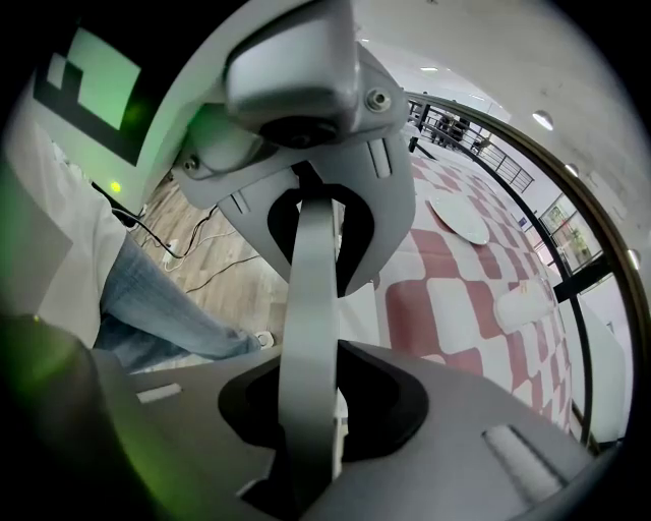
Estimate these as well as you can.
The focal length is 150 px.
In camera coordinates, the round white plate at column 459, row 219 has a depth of 24 cm.
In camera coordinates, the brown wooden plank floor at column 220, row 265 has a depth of 95 cm.
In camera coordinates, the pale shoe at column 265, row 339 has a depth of 73 cm.
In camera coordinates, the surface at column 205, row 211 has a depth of 122 cm.
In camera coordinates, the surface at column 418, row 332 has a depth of 14 cm.
